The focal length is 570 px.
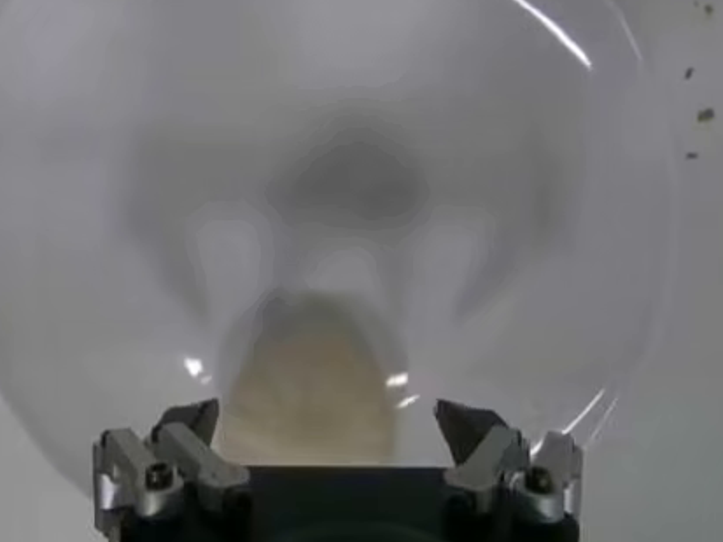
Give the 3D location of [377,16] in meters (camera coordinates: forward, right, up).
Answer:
(0.264, 0.006, 0.116)

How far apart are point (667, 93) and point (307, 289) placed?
0.651 ft

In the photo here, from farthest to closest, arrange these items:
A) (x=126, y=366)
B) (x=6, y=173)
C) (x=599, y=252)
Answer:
(x=599, y=252), (x=126, y=366), (x=6, y=173)

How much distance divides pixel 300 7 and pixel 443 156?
94 mm

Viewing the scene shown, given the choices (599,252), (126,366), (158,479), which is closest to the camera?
(158,479)

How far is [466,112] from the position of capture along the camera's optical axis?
0.275 m

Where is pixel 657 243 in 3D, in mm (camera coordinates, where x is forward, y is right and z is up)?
(291, 141, 13)

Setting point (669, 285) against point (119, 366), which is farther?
point (669, 285)

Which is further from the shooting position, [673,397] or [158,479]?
[673,397]

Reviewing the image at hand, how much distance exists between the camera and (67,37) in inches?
9.25

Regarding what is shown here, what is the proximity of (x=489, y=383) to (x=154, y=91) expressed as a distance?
0.209m

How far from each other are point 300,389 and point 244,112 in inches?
5.22

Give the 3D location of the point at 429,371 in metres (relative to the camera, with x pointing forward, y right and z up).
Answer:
(0.282, 0.032, -0.049)

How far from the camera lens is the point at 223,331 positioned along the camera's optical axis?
0.874 ft

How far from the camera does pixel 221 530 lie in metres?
0.133

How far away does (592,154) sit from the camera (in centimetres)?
28.0

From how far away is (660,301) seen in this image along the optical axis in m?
0.295

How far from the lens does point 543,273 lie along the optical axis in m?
0.286

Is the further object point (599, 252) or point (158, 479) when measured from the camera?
point (599, 252)

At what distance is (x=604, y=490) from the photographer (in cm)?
29.7

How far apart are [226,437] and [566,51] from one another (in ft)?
0.782

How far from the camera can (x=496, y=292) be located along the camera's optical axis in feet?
0.930
